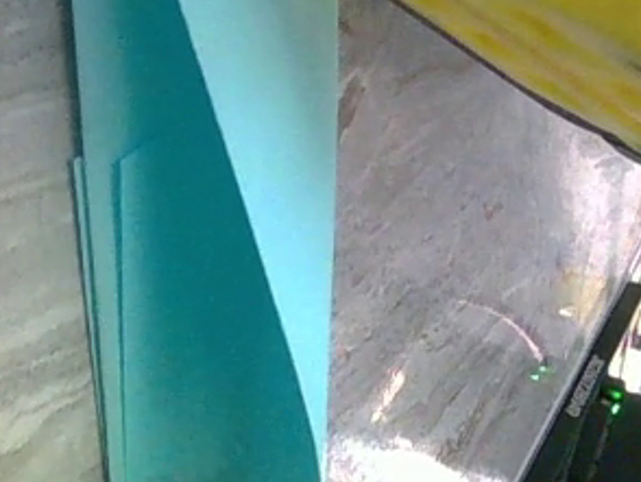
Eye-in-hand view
### Distance of the spot at (x=400, y=439) from the lens? Answer in a sentence.
From the lens, the spot at (x=400, y=439) is about 0.179 meters away.

### What distance separates the spot at (x=369, y=145) from the camera? Answer in a sentence.
Looking through the camera, the spot at (x=369, y=145) is about 0.125 meters away.

### What is the Euclidean distance between the spot at (x=391, y=245) and the spot at (x=463, y=432)? Answer in a sentence.
The straight-line distance between the spot at (x=391, y=245) and the spot at (x=463, y=432) is 0.100 meters.

### how far away is the spot at (x=391, y=245) from the camera in this shot
Answer in a sentence.
The spot at (x=391, y=245) lies at roughly 0.144 meters from the camera.

